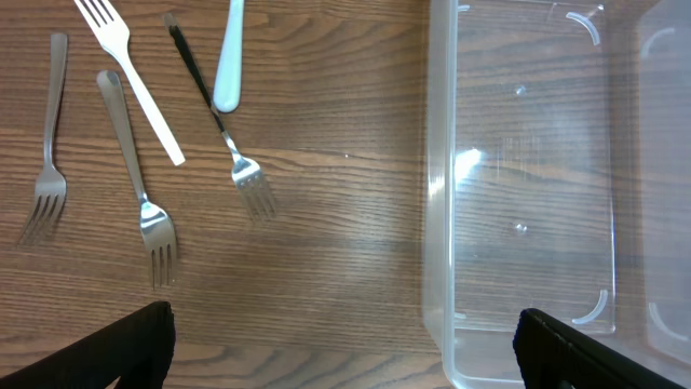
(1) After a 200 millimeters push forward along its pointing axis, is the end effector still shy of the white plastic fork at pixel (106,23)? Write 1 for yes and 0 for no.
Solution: 1
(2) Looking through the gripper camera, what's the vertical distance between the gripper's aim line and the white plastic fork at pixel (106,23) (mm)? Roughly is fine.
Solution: Up 74 millimeters
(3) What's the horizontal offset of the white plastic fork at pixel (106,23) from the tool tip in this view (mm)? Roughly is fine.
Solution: Left 208 millimeters
